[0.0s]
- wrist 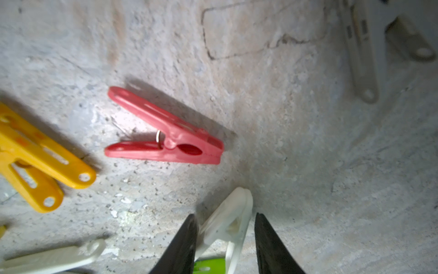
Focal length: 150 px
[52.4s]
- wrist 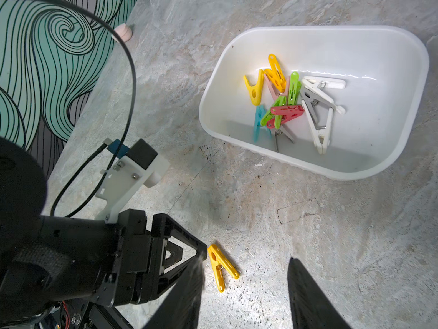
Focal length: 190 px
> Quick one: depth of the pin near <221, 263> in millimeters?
255 millimetres
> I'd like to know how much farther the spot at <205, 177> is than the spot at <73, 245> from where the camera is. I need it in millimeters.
165 millimetres
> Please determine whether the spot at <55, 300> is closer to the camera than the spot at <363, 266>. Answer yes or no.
Yes
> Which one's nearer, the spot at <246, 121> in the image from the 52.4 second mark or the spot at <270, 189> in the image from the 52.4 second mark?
The spot at <270, 189> in the image from the 52.4 second mark
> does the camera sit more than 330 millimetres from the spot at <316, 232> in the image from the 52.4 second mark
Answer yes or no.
No
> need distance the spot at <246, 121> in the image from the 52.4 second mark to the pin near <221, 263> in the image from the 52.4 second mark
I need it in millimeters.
203 millimetres
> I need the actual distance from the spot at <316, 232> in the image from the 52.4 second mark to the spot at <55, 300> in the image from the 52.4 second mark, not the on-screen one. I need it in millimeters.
242 millimetres
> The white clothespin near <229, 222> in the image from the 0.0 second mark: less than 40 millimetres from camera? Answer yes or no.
No
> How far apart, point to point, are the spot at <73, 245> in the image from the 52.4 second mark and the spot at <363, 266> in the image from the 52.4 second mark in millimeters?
269 millimetres
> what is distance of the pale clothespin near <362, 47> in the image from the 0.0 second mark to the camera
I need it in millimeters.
69 millimetres
